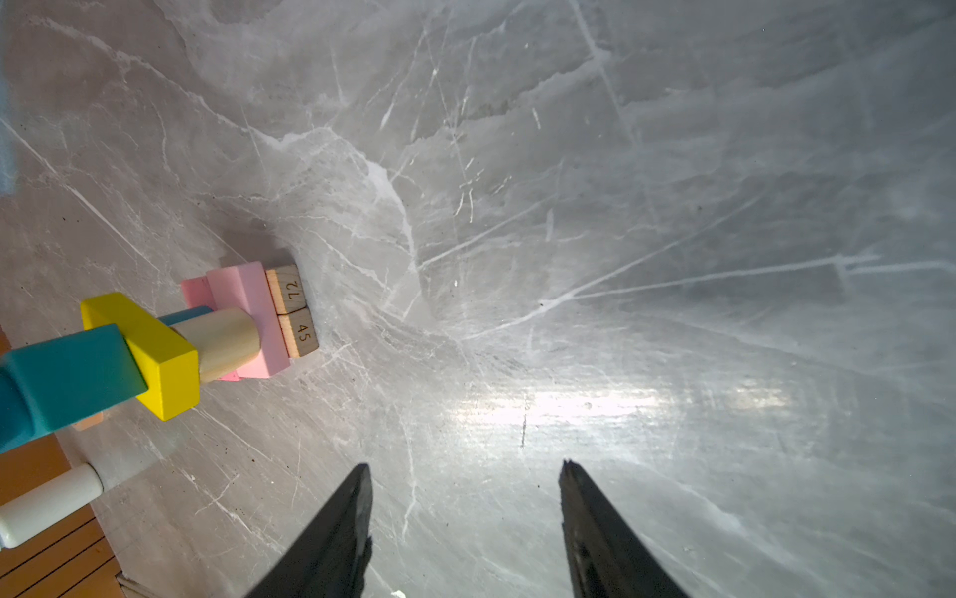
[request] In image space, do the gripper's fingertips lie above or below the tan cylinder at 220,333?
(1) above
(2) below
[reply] (2)
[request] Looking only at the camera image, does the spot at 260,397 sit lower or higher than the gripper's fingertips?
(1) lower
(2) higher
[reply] (2)
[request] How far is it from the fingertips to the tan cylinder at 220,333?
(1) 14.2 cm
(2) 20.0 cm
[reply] (1)
